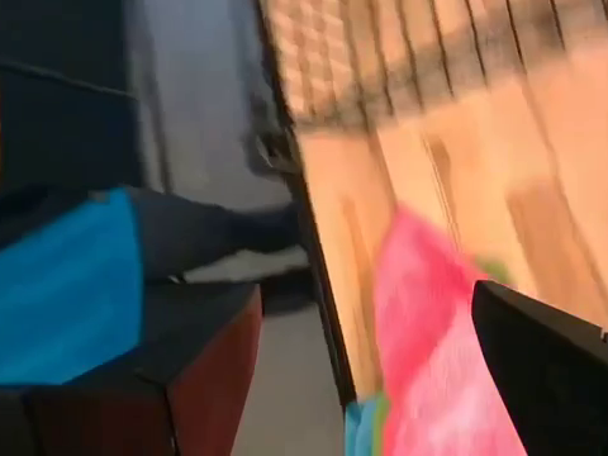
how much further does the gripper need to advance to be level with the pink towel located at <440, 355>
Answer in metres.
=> Estimated 0.153 metres.
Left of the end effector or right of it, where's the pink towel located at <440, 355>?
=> Looks like right.
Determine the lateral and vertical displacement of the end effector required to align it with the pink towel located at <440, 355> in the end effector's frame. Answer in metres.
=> Move 0.068 metres to the right and 0.138 metres down.
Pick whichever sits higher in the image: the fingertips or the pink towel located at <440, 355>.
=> In the image, the fingertips appear higher than the pink towel located at <440, 355>.
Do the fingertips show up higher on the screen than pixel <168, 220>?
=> No.
